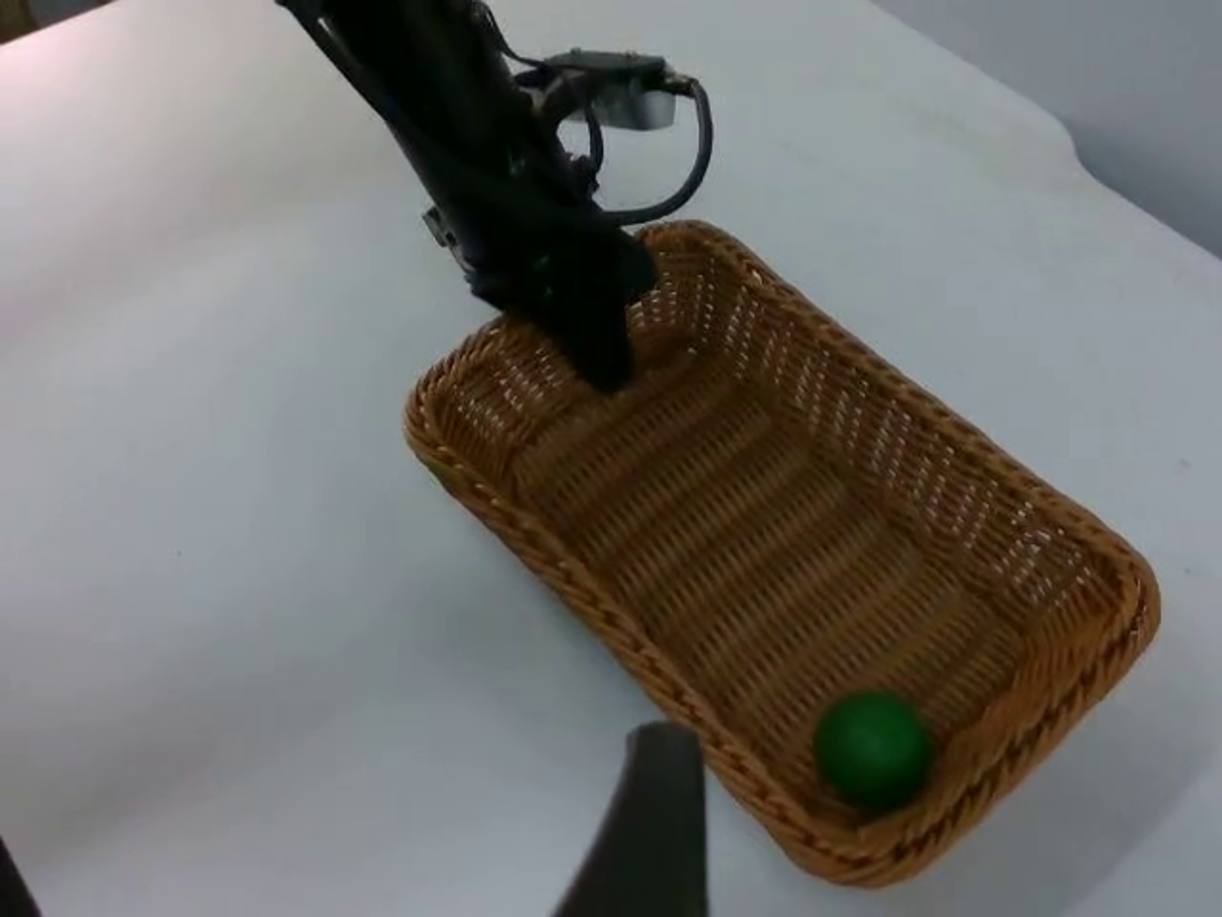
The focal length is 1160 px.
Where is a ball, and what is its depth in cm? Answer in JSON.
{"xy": [875, 746], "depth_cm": 44.9}
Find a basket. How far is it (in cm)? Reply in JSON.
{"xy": [575, 575], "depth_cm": 46.9}
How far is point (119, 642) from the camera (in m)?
0.511
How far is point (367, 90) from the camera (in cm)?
44.1
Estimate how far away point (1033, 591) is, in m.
0.503
